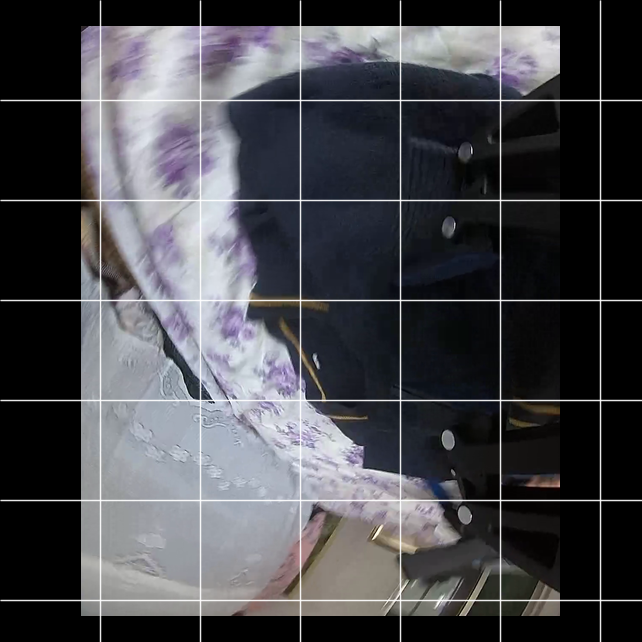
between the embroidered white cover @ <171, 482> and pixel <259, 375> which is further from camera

The embroidered white cover @ <171, 482>.

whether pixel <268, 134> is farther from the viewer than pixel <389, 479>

Nope.

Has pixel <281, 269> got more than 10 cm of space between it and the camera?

Yep.

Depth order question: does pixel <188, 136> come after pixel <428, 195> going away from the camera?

Yep.

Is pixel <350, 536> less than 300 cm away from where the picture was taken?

Yep.

